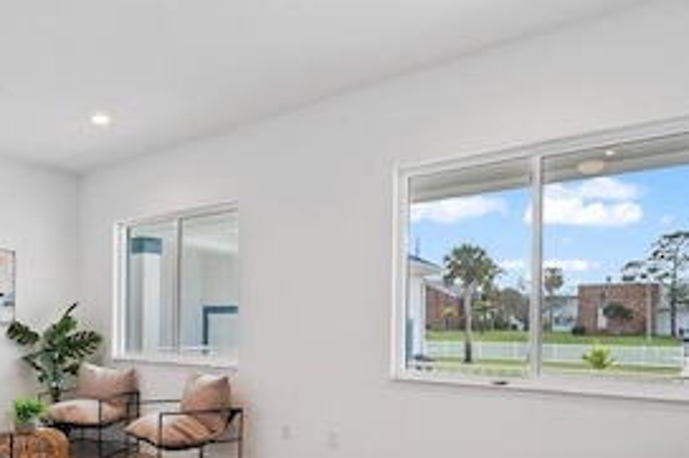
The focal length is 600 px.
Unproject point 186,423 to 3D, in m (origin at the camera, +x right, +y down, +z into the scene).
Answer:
(-1.24, 1.52, 4.29)

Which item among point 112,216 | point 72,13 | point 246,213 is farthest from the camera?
point 112,216

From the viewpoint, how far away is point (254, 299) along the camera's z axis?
4.80 metres

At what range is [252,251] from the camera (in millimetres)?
4873

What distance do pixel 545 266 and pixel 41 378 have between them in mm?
4619

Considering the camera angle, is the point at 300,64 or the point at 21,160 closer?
the point at 300,64

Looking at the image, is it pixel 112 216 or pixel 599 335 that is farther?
pixel 112 216

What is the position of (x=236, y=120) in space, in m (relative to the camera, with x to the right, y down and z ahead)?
(-0.95, -0.85, 5.03)

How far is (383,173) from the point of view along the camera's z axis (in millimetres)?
4343

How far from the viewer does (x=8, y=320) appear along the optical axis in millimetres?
5283

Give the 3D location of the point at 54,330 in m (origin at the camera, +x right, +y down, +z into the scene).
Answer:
(-2.92, 1.00, 5.42)

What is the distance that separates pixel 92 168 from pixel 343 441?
3.95 meters

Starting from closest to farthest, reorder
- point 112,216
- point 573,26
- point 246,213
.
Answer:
1. point 573,26
2. point 246,213
3. point 112,216

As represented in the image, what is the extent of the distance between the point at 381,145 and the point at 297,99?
2.54 feet

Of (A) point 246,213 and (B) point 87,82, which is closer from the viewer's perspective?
(B) point 87,82

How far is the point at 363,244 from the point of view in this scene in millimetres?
4349

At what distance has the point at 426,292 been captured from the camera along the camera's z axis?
13.9ft

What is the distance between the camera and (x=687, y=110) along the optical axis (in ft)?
11.6

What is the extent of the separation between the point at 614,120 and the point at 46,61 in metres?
3.32

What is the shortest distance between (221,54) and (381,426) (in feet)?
8.64

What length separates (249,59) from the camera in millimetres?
3944

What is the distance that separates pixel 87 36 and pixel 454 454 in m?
3.36

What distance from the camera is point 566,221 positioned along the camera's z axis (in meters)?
3.87
